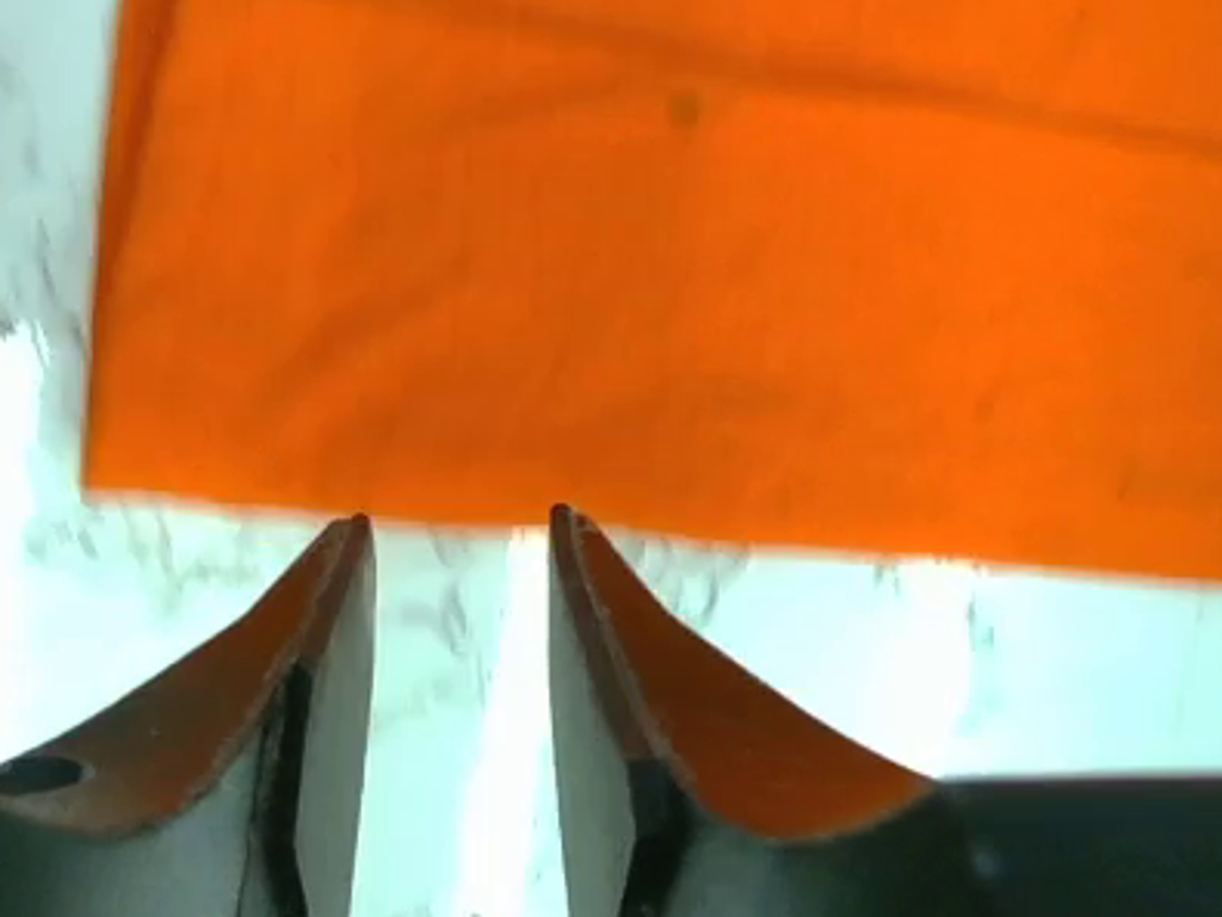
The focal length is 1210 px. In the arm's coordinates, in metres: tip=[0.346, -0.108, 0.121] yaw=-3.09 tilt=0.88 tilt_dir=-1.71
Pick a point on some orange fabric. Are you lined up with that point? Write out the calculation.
Orange fabric: pixel (748, 97)
Going straight down, the gripper lands at: (350, 475)
Gap right in the image ≈ 0.088 m
Gap up in the image ≈ 0.082 m
Image right, in the arm's axes = (cos(yaw), sin(yaw)) = (cos(-3.09), sin(-3.09)) = (-0.999, -0.052)
Image up, in the arm's axes = (-sin(yaw), cos(yaw)) = (0.052, -0.999)
Move = gap right · image right + gap up · image up = 0.088 · (-0.999, -0.052) + 0.082 · (0.052, -0.999) = (-0.084, -0.086) m
Goal = tip + move = (0.346, -0.108) + (-0.084, -0.086) = (0.262, -0.194) m
Length of the move = √((-0.084)² + (-0.086)²) = 0.120 m
Lined up (within 0.02 m)? 0.120 ≥ 0.02, so no
